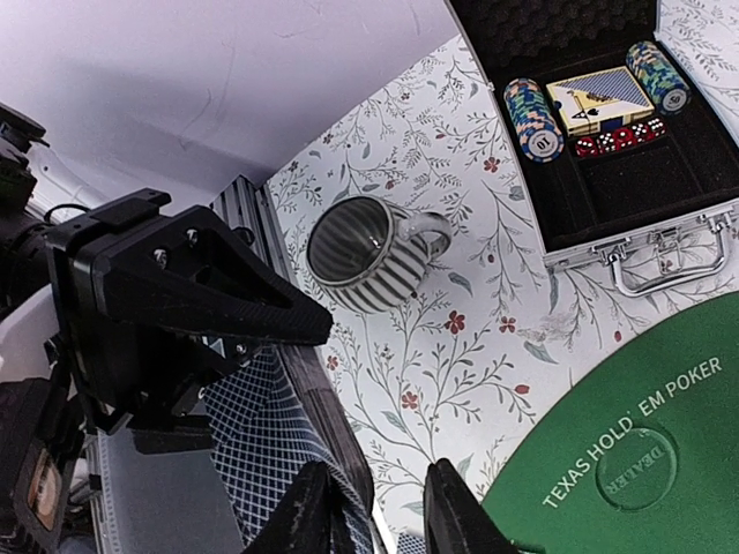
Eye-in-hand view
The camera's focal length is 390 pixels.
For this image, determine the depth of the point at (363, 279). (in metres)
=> approx. 0.306 metres
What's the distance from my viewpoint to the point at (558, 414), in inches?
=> approx. 10.0 inches
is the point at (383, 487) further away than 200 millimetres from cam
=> yes
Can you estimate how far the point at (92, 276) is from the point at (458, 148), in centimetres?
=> approx. 37.3 centimetres
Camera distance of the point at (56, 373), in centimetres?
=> approx. 11.2 centimetres
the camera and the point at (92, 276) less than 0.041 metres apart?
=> no
